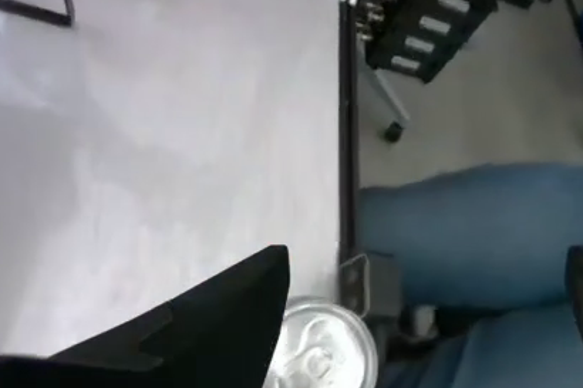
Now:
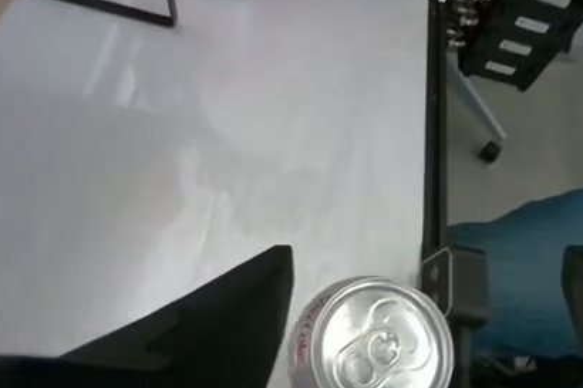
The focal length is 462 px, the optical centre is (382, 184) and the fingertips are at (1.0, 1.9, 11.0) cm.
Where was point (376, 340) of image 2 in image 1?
[311, 357]
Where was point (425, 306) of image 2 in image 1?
[352, 320]
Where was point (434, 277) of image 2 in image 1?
[352, 281]
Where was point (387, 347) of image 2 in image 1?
[321, 362]
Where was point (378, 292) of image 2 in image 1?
[312, 313]
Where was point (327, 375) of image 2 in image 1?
out of view
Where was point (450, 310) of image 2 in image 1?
[367, 311]
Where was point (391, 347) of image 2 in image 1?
[325, 361]
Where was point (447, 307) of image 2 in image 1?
[365, 309]
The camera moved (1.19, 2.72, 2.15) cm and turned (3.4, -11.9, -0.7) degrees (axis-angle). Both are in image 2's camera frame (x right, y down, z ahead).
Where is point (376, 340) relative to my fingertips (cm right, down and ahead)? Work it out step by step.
Match in image 1: (311, 357)
Lens distortion: small
Corrected for the turn = (311, 357) rotated by (-3.4, 11.9, 0.7) degrees = (405, 387)
Disparity in y = 387 - 340 = 47 px
Pixels from centre = 387 - 184 = 203 px
Depth = (focal length * move down - pixels from centre * move ahead) / disparity = (462 * 2.72 - 203 * 2.15) / 47 = (1256.64 - 436.45) / 47 = 820.19 / 47 = 17.5 cm
Right of the camera = (x - centre x) * depth / focal length = (376 - 382) * 17.5 / 462 = -0.2 cm
Down from the camera = (y - centre y) * depth / focal length = (340 - 184) * 17.5 / 462 = 5.9 cm
Offset = (right, down, depth) - fingertips = (-0.2, 5.9, 17.5) - (1.0, 1.9, 11.0) = (-1.2, 4.0, 6.5) cm
If I closed now, would that point be between the fingertips? no
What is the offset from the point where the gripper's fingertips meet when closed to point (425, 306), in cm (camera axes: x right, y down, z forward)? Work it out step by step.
Match in image 1: (352, 320)
Lens distortion: small
Corrected for the turn = (352, 320) rotated by (-3.4, 11.9, 0.7) degrees = (447, 352)
Disparity in y = 352 - 306 = 46 px
Pixels from centre = 352 - 184 = 168 px
Depth = (focal length * move down - pixels from centre * move ahead) / disparity = (462 * 2.72 - 168 * 2.15) / 46 = (1256.64 - 361.2) / 46 = 895.44 / 46 = 19.5 cm
Right of the camera = (x - centre x) * depth / focal length = (425 - 382) * 19.5 / 462 = 1.8 cm
Down from the camera = (y - centre y) * depth / focal length = (306 - 184) * 19.5 / 462 = 5.1 cm
Offset = (right, down, depth) - fingertips = (1.8, 5.1, 19.5) - (1.0, 1.9, 11.0) = (0.8, 3.2, 8.5) cm
If I closed now, would that point be between the fingertips? no
